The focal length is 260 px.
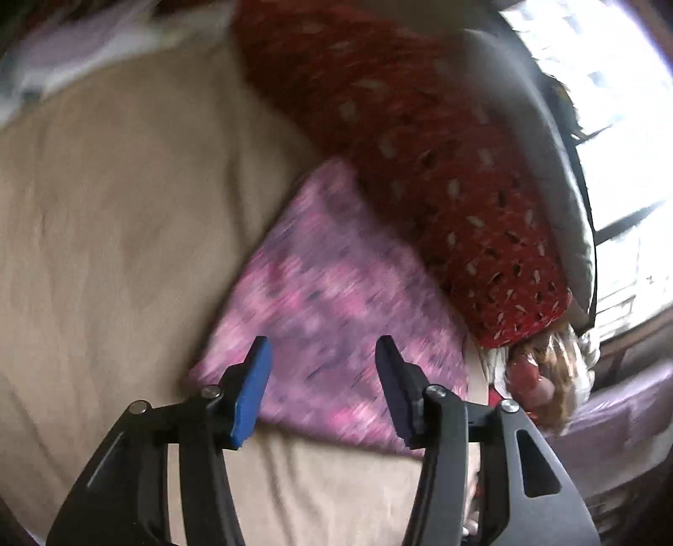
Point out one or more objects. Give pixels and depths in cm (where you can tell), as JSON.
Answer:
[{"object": "beige blanket", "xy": [117, 201], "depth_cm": 14.5}, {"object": "red patterned cushion", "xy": [425, 159], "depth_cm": 32.4}, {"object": "pink-purple patterned garment", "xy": [332, 303]}]

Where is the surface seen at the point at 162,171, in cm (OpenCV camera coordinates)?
(-14.2, -9.0, 17.7)

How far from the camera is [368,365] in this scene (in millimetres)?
247

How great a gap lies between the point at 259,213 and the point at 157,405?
189 millimetres

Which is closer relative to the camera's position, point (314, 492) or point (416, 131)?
point (314, 492)

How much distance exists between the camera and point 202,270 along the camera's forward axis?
18.3cm

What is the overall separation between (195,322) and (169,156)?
15.1cm

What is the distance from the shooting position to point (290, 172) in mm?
290

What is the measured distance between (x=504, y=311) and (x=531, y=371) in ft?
1.530

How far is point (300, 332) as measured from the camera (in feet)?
0.695

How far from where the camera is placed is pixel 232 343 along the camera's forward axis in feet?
0.557

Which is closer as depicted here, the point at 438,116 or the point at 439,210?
the point at 438,116

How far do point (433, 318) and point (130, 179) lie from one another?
0.407 metres

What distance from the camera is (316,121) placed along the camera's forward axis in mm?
326

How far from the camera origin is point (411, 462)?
0.264 meters

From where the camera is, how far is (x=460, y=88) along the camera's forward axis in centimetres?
23.7

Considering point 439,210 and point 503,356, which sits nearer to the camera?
point 439,210

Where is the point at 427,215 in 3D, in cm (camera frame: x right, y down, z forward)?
(16.1, -9.7, 38.6)
